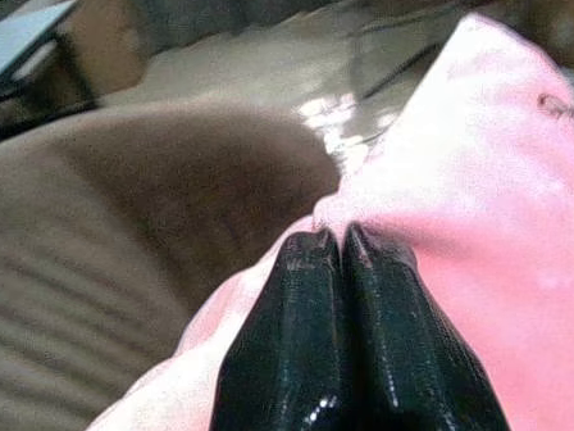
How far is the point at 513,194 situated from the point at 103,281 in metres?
0.50

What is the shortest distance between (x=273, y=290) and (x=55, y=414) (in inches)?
18.85

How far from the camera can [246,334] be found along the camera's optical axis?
0.07m

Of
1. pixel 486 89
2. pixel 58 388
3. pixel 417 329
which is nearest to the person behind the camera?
pixel 417 329

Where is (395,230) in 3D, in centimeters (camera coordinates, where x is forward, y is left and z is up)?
(10.7, -2.2, -0.3)

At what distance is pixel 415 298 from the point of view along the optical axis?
7.1cm

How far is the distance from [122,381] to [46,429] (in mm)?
84

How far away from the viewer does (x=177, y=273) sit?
622mm

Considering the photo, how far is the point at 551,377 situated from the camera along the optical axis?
11.5 cm

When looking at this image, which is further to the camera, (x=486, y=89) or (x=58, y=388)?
(x=58, y=388)

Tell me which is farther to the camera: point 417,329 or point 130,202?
point 130,202

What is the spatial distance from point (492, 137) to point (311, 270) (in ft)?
0.33

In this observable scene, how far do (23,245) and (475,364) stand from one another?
53.0cm

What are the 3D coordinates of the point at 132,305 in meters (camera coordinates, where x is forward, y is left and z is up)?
(0.577, 0.167, -0.098)

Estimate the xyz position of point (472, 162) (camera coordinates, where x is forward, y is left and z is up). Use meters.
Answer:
(0.138, -0.049, 0.014)

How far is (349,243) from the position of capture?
0.294 ft

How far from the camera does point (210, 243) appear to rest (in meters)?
0.61

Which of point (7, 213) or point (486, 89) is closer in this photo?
point (486, 89)

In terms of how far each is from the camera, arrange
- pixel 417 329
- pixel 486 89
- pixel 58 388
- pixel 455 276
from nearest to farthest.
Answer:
pixel 417 329, pixel 455 276, pixel 486 89, pixel 58 388

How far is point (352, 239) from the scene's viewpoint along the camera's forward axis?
9.0 cm

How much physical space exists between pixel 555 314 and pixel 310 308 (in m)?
0.08

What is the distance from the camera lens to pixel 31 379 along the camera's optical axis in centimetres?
47.4

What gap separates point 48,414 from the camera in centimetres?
47.0
